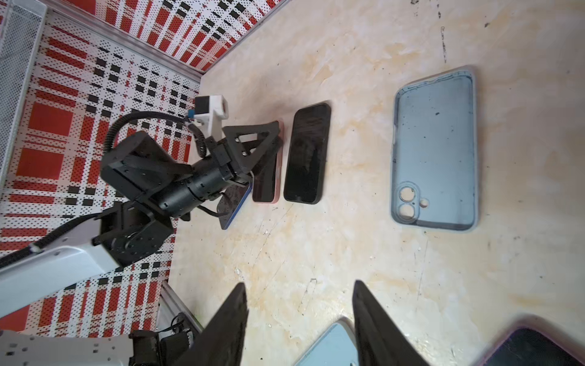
the blue-cased phone at <235, 203> behind the pink-cased phone at <267, 177> (depth) = 68 millimetres.
the empty light-blue phone case at <434, 149> depth (from camera) = 214 millimetres.
camera range to the point at <339, 73> = 317 millimetres.
